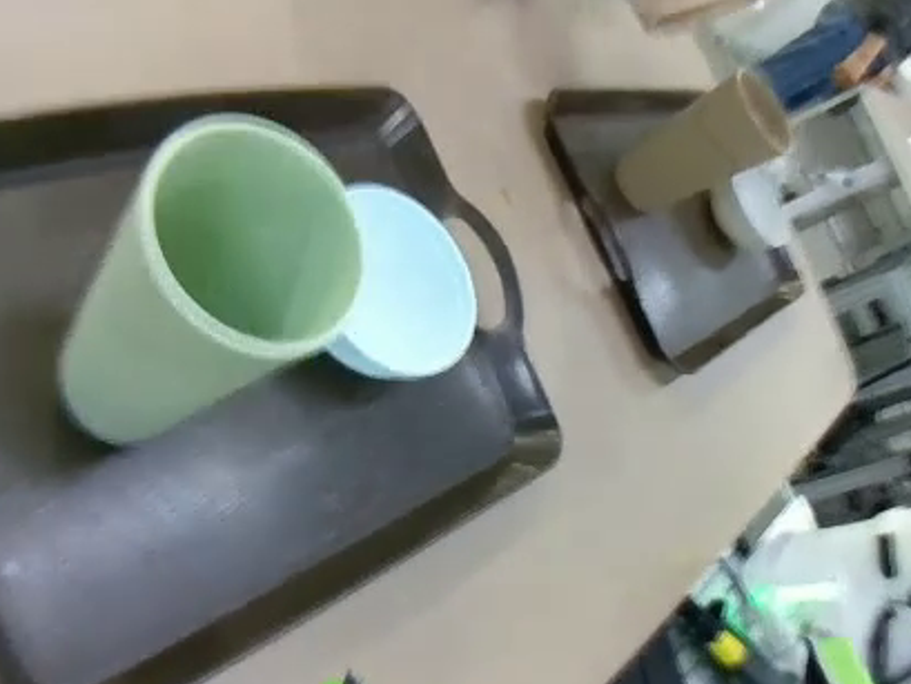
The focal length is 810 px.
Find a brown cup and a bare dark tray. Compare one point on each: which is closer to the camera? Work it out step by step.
Brown cup: pixel (733, 130), depth ≈ 66.5 cm
Bare dark tray: pixel (114, 571), depth ≈ 33.5 cm
Comparison: 33.5 < 66.5
Closer: bare dark tray
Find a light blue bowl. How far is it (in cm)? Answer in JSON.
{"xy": [410, 324], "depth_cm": 44.4}
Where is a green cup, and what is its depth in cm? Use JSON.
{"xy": [228, 275], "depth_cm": 33.5}
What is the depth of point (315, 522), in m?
0.422
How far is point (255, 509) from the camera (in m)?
0.399
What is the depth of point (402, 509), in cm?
46.7
